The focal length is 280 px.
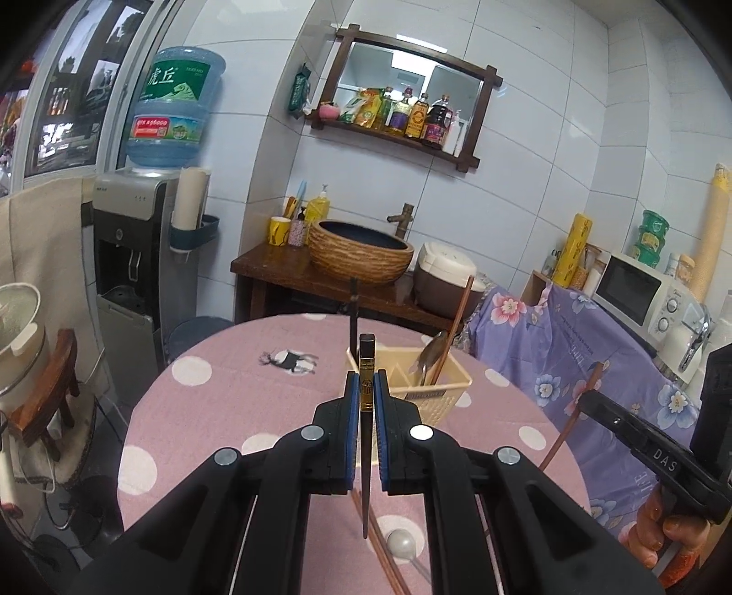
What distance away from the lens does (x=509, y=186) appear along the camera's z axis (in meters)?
1.122

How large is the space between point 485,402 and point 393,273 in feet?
1.772

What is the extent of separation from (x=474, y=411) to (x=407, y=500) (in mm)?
263

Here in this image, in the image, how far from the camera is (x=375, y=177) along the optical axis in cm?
114.1

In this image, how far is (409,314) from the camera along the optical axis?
881 mm

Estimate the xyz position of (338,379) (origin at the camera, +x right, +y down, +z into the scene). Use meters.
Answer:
(-0.051, 0.130, 0.492)

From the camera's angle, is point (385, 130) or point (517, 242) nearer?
point (385, 130)

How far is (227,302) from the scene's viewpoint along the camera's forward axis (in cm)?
96.0

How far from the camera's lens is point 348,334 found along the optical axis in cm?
63.9

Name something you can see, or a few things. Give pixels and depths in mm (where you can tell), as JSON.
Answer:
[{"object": "white spoon", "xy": [401, 544], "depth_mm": 234}, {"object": "brown chopstick", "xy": [460, 315], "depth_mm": 361}, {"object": "cream utensil basket", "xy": [433, 389], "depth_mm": 285}, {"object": "water dispenser", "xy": [133, 256]}, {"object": "dark chopstick", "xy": [353, 311]}, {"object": "pink dotted table", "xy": [228, 403], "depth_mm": 361}]

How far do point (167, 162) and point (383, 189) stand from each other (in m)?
0.879

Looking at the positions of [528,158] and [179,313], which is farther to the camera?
[528,158]

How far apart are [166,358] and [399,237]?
103.1 cm

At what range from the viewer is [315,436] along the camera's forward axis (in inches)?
2.92

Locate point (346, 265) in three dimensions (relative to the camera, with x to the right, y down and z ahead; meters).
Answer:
(-0.065, -0.131, 0.871)

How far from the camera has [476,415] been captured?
1.605 feet

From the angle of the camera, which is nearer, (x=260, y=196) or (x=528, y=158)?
(x=260, y=196)

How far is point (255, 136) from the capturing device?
28.29 inches
